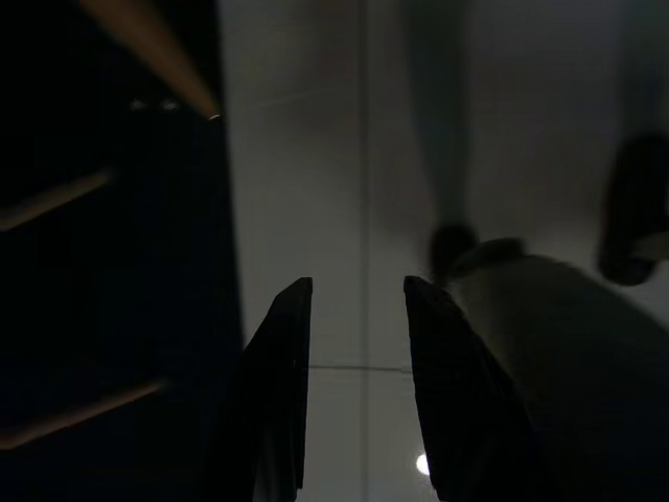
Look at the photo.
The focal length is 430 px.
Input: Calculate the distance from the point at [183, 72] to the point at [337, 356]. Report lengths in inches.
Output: ~16.6in.
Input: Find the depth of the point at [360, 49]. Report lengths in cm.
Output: ~54.9cm.
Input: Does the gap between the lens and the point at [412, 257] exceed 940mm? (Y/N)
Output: N.
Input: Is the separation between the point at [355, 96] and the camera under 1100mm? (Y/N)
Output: Y.
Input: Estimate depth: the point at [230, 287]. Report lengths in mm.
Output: ~662mm.
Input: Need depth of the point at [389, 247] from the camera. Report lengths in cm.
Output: ~59.0cm.
